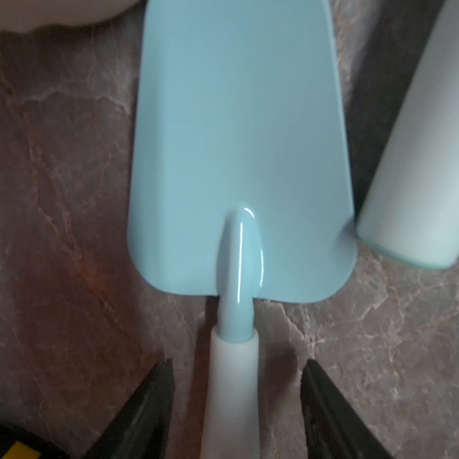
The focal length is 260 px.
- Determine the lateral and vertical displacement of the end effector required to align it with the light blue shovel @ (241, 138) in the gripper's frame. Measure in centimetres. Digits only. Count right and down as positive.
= [0.2, -7.4]
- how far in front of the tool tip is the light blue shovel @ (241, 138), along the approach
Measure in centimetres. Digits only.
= 2.3
